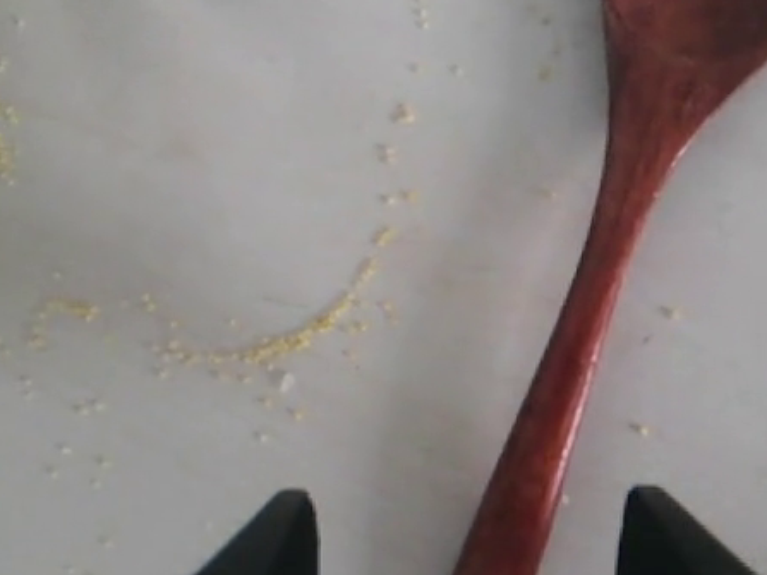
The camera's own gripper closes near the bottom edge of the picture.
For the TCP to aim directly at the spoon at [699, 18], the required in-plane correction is 0.041 metres right and 0.070 metres up.
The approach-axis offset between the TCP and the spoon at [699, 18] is 0.057 metres.
